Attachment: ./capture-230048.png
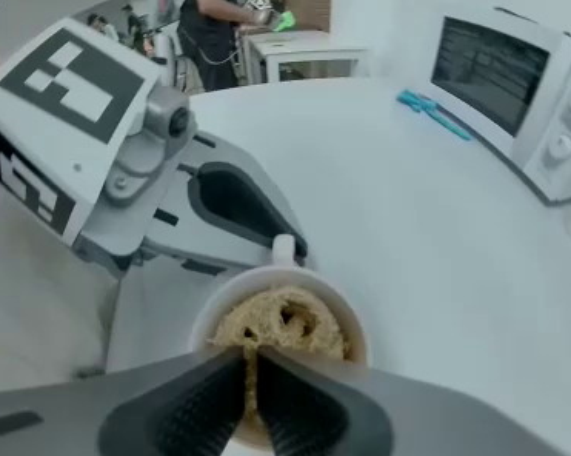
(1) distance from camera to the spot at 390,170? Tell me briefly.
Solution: Approximately 34 cm.
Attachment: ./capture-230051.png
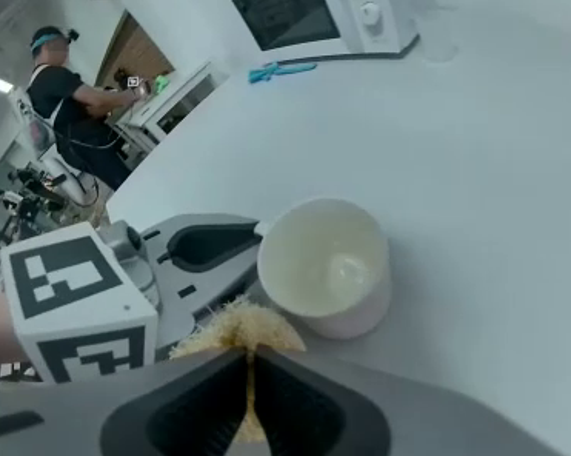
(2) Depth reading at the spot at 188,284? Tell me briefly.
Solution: Estimated at 15 cm.
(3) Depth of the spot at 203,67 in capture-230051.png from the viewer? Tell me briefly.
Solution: Roughly 113 cm.
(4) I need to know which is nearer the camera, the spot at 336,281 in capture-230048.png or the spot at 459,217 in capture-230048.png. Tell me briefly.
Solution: Going with the spot at 336,281 in capture-230048.png.
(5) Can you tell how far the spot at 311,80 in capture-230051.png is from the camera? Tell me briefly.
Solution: Roughly 47 cm from the viewpoint.
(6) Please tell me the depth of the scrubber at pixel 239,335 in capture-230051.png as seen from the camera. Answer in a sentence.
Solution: I'd say 11 cm.
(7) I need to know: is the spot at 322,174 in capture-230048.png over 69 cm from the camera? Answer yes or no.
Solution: no
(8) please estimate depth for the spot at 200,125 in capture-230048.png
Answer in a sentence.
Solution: It's roughly 45 cm from the lens.
